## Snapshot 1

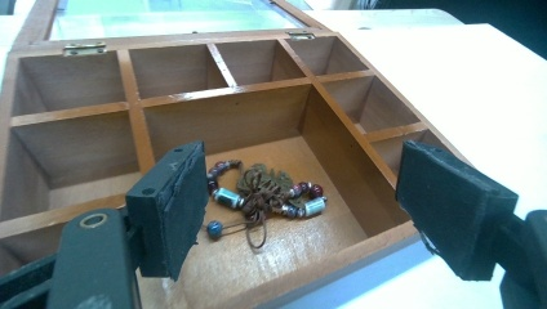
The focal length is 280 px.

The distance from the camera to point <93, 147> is 17.3cm.
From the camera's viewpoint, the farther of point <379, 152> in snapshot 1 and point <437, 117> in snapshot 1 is point <437, 117> in snapshot 1.
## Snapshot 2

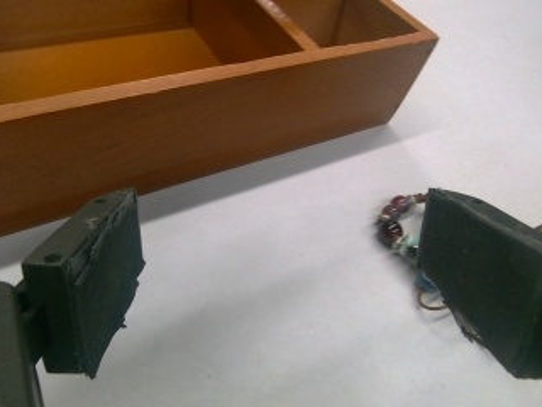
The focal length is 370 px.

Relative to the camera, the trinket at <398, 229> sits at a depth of 15.2cm.
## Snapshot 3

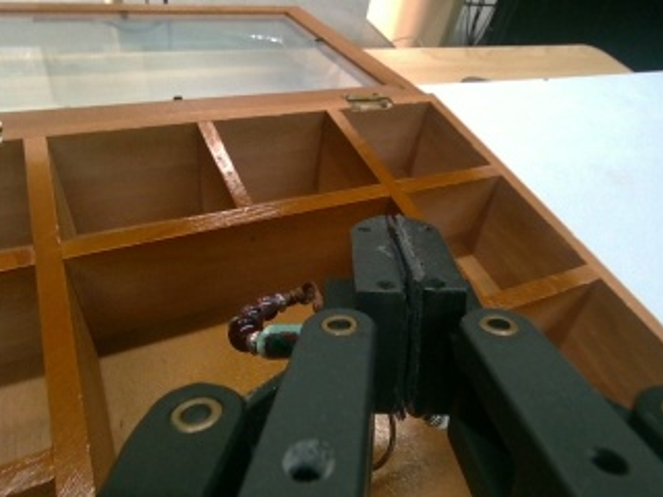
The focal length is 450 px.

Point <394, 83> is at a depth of 26.0cm.
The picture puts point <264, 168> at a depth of 22.9cm.
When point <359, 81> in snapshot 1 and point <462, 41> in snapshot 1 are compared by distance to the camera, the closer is point <359, 81> in snapshot 1.
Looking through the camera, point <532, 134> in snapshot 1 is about 30.9cm away.
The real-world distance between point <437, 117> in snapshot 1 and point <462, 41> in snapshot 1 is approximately 23.8cm.
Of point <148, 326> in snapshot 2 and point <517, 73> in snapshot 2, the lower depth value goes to point <148, 326> in snapshot 2.
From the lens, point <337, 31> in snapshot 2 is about 20.9cm away.
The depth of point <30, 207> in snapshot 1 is 14.3cm.
